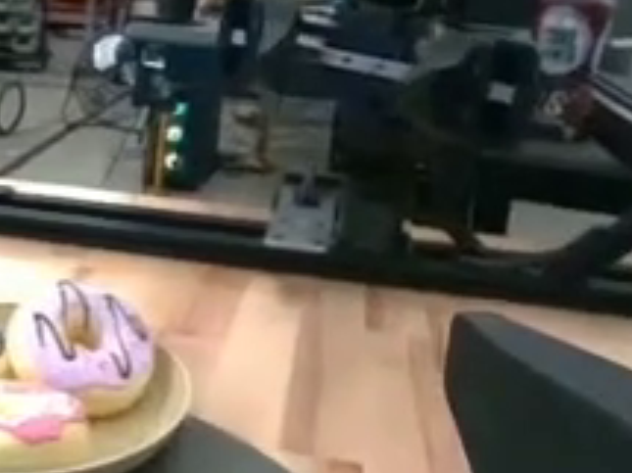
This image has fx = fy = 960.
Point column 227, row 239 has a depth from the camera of 62.7cm.
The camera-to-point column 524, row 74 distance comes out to 56.0cm.
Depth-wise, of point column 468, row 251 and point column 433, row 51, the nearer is point column 433, row 51.
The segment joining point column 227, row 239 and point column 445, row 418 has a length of 20.8cm.
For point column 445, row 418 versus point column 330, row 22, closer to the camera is point column 445, row 418.
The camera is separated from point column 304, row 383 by 48.7cm.
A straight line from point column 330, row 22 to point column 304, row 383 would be 21.2cm long.
